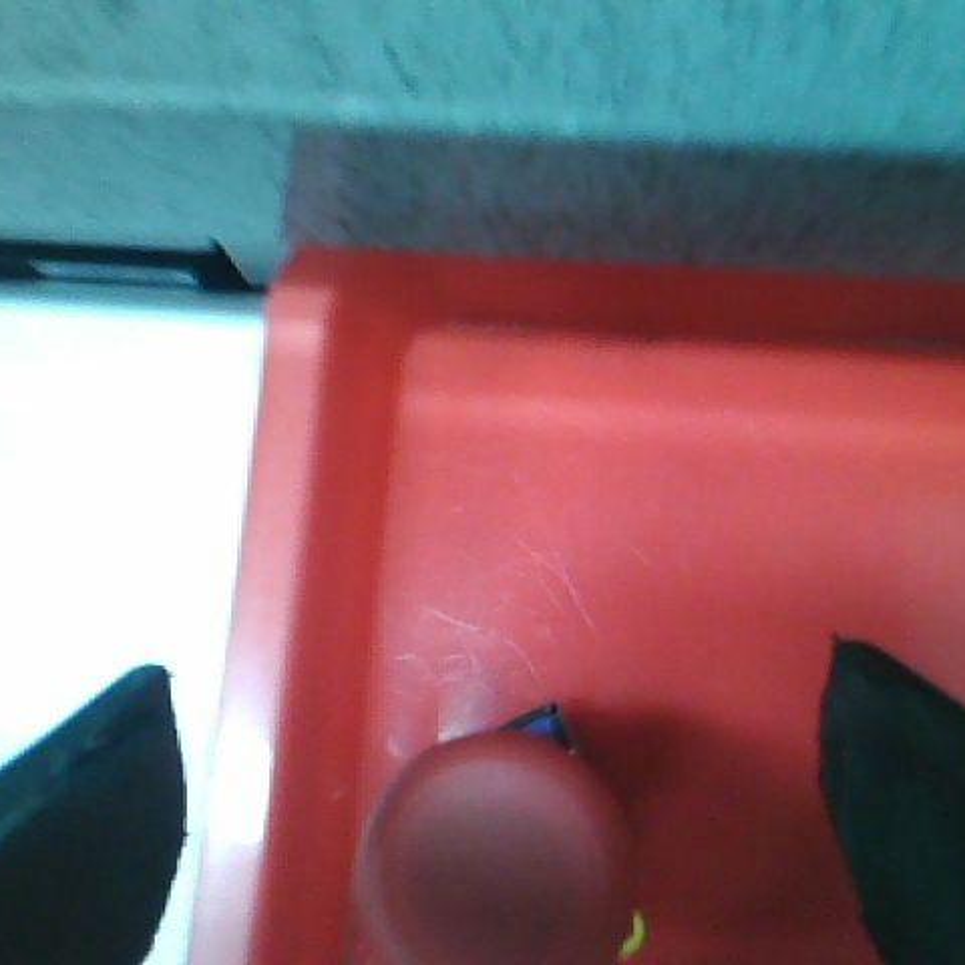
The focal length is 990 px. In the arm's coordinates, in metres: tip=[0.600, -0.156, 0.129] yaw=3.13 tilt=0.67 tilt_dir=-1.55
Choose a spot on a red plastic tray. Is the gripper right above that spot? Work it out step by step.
Red plastic tray: pixel (608, 491)
Spot straight below the gripper: (521, 737)
Error right in the picture ~ 0.018 m
Error up in the picture ~ 0.054 m
Picture right, in the arm's axes = (cos(yaw), sin(yaw)) = (cos(3.13), sin(3.13)) = (-1.000, 0.012)
Picture up, in the arm's axes = (-sin(yaw), cos(yaw)) = (-0.012, -1.000)
Move = error right * picture right + error up * picture up = 0.018 * (-1.000, 0.012) + 0.054 * (-0.012, -1.000) = (-0.019, -0.054) m
Target = tip + move = (0.600, -0.156) + (-0.019, -0.054) = (0.581, -0.210) m
Length of the move = sqrt((-0.019)**2 + (-0.054)**2) = 0.057 m
Lined up (within 0.02 m)? 0.057 >= 0.02, so no
